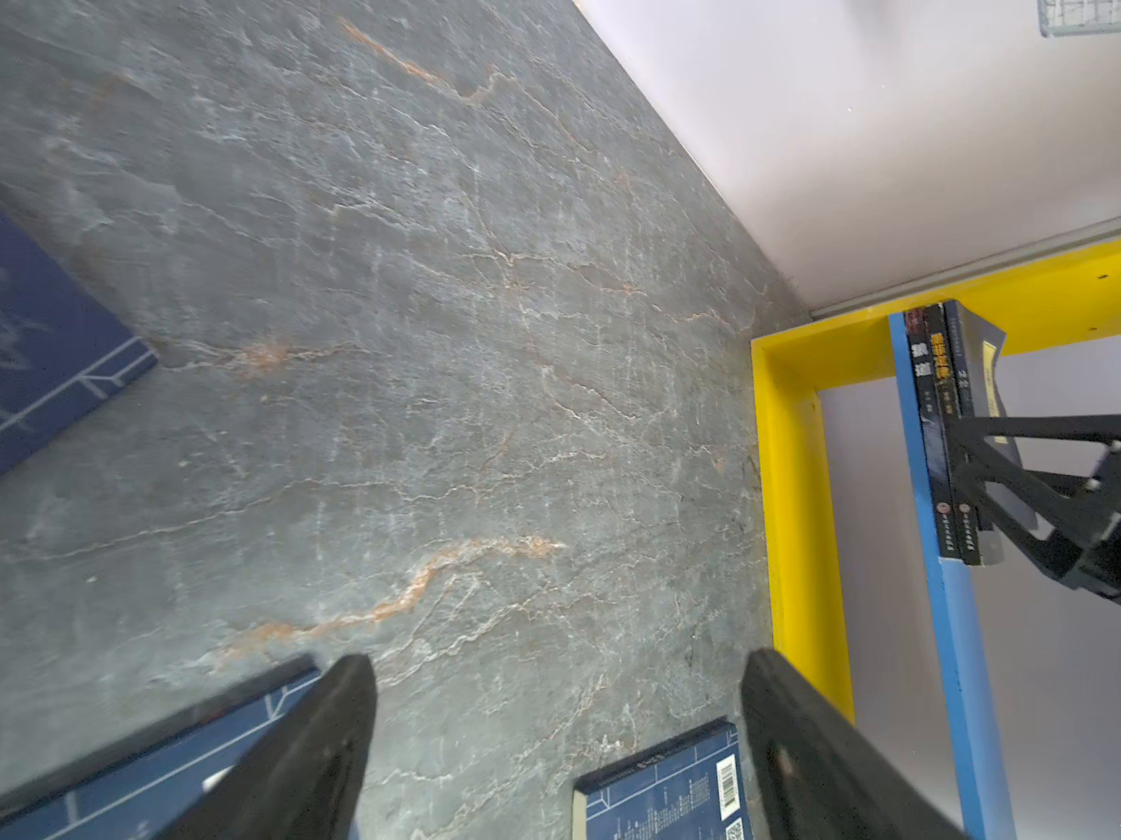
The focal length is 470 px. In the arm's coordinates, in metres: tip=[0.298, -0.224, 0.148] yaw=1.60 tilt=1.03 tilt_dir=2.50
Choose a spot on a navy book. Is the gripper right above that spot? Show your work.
Navy book: at (2, 354)
Where the gripper would land: (545, 687)
Gap right in the picture ≈ -0.091 m
Gap up in the picture ≈ 0.076 m
Picture right, in the arm's axes = (cos(yaw), sin(yaw)) = (cos(1.60), sin(1.60)) = (-0.029, 1.000)
Picture up, in the arm's axes = (-sin(yaw), cos(yaw)) = (-1.000, -0.029)
Move = gap right × picture right + gap up × picture up = -0.091 × (-0.029, 1.000) + 0.076 × (-1.000, -0.029) = (-0.073, -0.093) m
New position = tip + move = (0.298, -0.224) + (-0.073, -0.093) = (0.225, -0.317) m
Distance to move = √((-0.073)² + (-0.093)²) = 0.118 m
Lined up (within 0.02 m)? 0.118 ≥ 0.02, so no
